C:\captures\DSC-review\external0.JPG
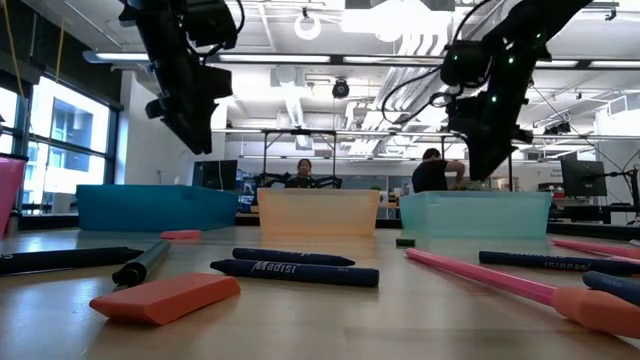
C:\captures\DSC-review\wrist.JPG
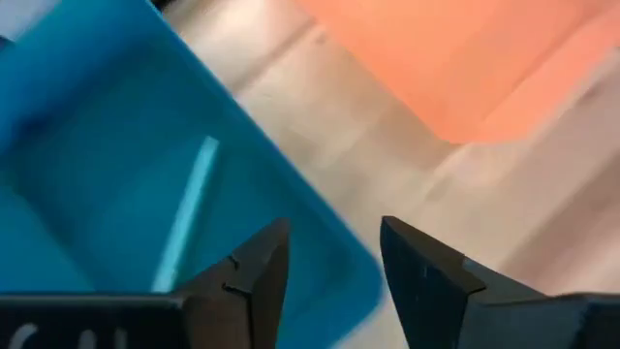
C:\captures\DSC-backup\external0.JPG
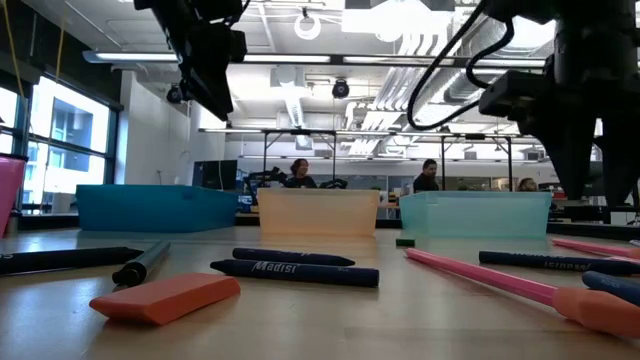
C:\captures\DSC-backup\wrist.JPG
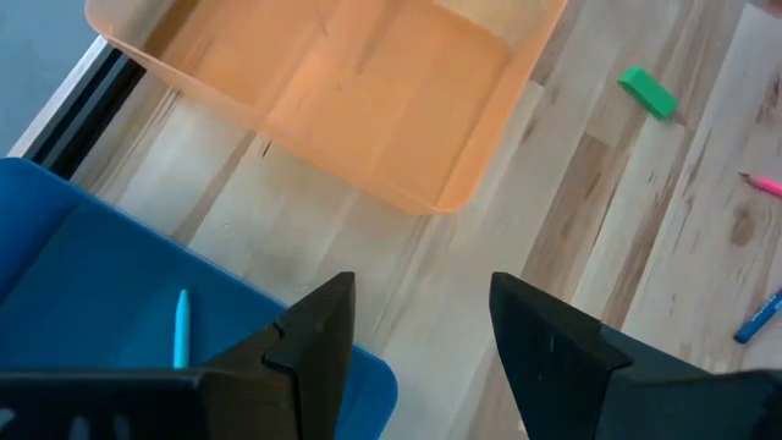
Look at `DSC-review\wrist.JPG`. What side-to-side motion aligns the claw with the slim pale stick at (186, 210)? Left: 103 millimeters.
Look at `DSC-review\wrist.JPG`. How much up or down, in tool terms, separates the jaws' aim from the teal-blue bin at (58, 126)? Up: 9 millimeters.
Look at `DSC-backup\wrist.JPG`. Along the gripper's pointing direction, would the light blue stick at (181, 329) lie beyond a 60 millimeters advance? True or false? True.
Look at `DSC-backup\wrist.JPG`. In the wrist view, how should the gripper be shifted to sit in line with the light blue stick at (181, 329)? Left: 152 millimeters / down: 100 millimeters.
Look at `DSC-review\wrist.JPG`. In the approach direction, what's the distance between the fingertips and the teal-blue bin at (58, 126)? 148 millimeters.
